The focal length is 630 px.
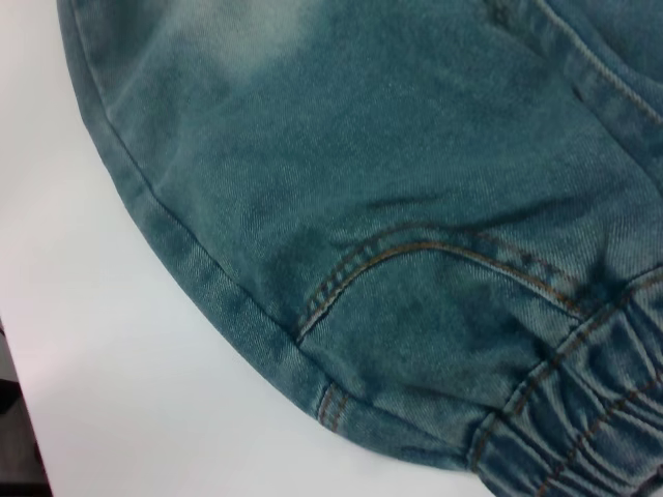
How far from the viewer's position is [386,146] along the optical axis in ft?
0.899

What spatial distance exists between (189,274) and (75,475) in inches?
3.97

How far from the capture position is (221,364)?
27.2 cm

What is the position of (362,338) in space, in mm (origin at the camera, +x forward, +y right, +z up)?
(245, 9, -35)

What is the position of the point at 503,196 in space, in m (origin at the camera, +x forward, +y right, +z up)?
(0.241, 0.064, 0.021)

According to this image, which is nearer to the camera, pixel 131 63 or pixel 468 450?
pixel 468 450

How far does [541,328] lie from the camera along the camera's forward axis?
0.730 ft

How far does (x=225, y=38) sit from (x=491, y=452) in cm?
24.6

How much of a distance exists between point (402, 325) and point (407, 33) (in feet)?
0.451

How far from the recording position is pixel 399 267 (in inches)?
9.83

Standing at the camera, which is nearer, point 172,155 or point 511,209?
point 511,209

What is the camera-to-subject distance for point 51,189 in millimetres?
348

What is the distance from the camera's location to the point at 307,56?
311 millimetres

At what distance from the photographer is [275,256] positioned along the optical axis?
27.2 cm

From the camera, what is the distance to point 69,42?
38.1 centimetres

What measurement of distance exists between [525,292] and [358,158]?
0.312 ft

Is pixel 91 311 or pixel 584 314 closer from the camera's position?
pixel 584 314

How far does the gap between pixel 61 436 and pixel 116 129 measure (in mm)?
161

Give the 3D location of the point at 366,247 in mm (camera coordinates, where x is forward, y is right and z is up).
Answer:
(260, 12, 1)

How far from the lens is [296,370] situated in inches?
10.04

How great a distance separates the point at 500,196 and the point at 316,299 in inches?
3.34
